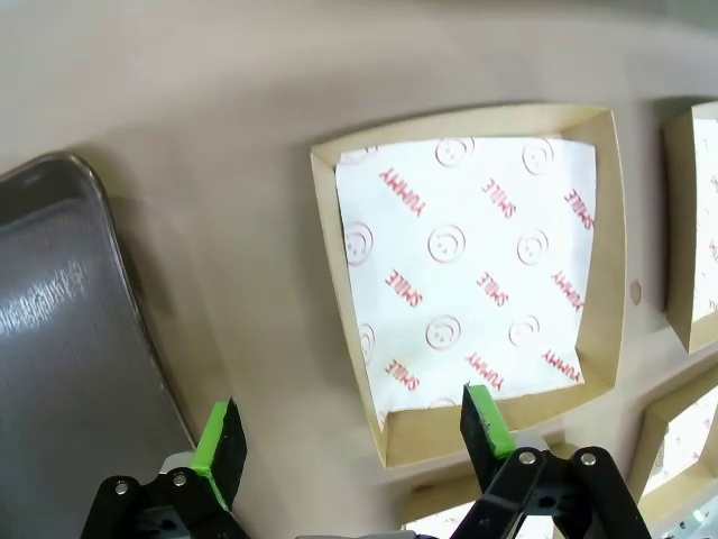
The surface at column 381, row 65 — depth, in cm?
15.8 centimetres
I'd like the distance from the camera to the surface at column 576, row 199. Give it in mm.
179 millimetres
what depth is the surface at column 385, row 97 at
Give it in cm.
16.2 centimetres
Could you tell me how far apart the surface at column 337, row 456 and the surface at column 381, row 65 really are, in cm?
19.6 centimetres
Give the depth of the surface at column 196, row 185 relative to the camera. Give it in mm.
163 millimetres
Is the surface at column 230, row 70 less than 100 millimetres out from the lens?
No
